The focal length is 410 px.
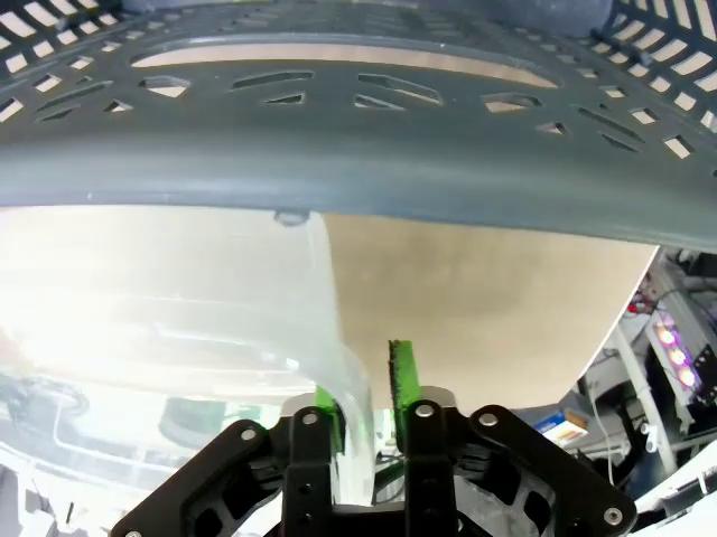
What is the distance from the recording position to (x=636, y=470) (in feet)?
4.70

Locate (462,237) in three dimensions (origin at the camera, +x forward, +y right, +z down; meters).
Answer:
(0.191, 0.050, -0.019)

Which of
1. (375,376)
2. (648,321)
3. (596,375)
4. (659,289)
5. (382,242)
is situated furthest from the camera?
(596,375)

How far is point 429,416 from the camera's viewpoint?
11.1 cm

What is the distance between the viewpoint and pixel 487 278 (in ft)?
0.68

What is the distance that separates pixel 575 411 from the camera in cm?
125.6

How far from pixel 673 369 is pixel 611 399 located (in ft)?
2.11

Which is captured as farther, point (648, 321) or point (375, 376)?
point (648, 321)

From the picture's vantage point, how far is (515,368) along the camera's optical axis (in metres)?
0.26

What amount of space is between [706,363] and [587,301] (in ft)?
3.72

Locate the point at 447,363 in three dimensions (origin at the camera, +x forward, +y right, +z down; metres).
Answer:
(0.258, 0.058, 0.056)

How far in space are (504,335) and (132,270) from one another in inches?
8.79

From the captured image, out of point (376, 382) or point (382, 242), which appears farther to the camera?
point (376, 382)

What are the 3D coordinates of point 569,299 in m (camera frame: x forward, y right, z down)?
(0.219, 0.124, 0.013)

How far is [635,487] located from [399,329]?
6.280 feet

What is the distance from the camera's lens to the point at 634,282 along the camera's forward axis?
210mm

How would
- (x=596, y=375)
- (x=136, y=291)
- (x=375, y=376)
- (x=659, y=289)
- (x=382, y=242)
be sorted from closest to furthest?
(x=382, y=242) < (x=136, y=291) < (x=375, y=376) < (x=659, y=289) < (x=596, y=375)

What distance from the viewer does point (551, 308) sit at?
8.82 inches

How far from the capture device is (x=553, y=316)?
0.750 feet

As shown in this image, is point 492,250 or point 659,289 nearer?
point 492,250

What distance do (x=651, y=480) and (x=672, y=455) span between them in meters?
0.42

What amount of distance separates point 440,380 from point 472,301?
78mm

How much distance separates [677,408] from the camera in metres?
1.37
